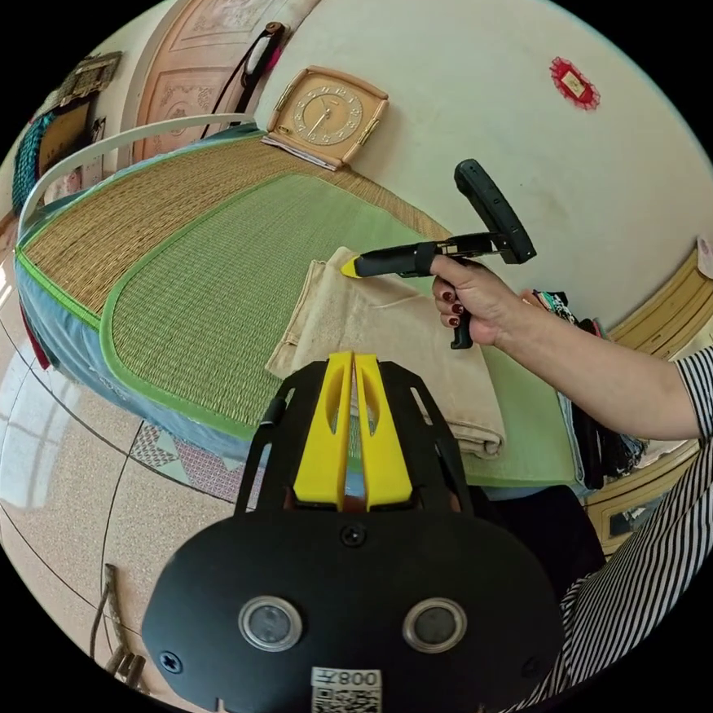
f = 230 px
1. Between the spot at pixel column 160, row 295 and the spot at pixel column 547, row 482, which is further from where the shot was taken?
The spot at pixel column 547, row 482.
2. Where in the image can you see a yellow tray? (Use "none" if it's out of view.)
none
